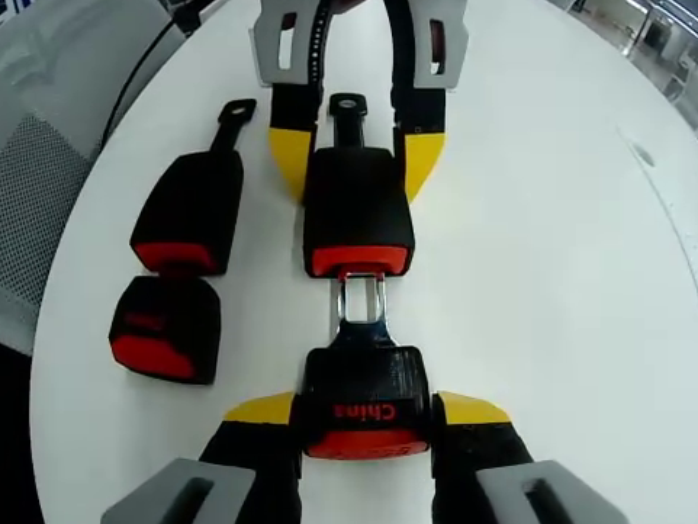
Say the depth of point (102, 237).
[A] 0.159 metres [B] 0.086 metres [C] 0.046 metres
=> [A] 0.159 metres
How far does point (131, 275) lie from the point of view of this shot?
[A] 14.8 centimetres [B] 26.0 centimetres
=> [A] 14.8 centimetres
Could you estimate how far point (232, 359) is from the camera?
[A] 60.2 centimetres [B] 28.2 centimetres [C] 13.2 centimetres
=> [C] 13.2 centimetres
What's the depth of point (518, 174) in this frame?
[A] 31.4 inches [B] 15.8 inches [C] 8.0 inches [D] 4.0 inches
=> [C] 8.0 inches
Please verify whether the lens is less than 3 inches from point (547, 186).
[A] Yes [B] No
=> [B] No
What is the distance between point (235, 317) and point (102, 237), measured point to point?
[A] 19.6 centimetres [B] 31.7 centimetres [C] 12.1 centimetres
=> [C] 12.1 centimetres
